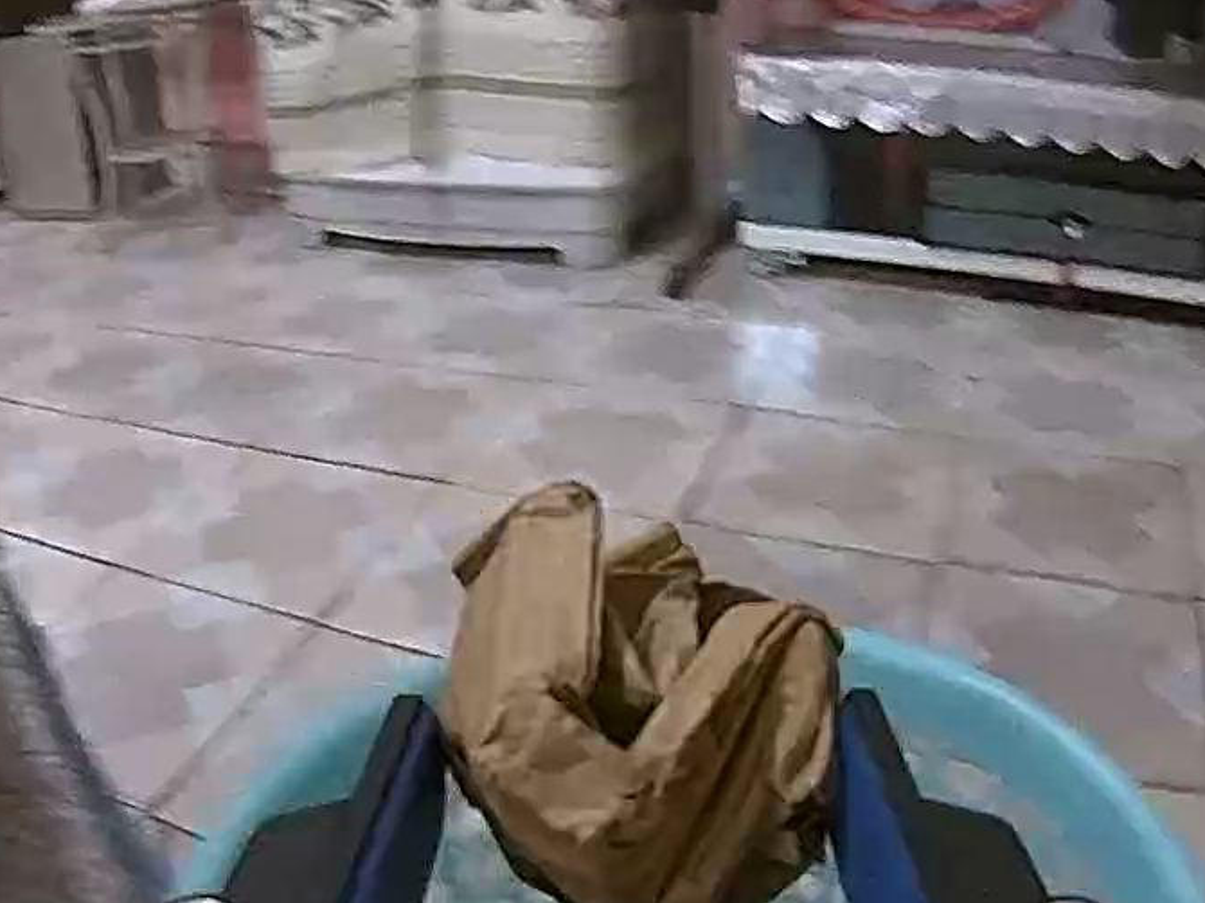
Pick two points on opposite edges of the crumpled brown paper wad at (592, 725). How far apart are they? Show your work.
Actual span ≈ 4.2 cm
Edges: (440, 708), (831, 752)
Span in the image = √((831 − 440)² + (752 − 708)²) = 393 px
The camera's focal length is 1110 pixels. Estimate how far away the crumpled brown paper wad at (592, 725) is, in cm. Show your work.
Depth = focal length × actual span ÷ span in the image = 1110 × 4.2 ÷ 393 = 11.9 cm
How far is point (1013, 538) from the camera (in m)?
1.23
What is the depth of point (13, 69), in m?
2.43
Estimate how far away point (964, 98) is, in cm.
171.8
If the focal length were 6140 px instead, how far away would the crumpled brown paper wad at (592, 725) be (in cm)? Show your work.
Depth = focal length × actual span ÷ span in the image = 6140 × 4.2 ÷ 393 = 65.6 cm
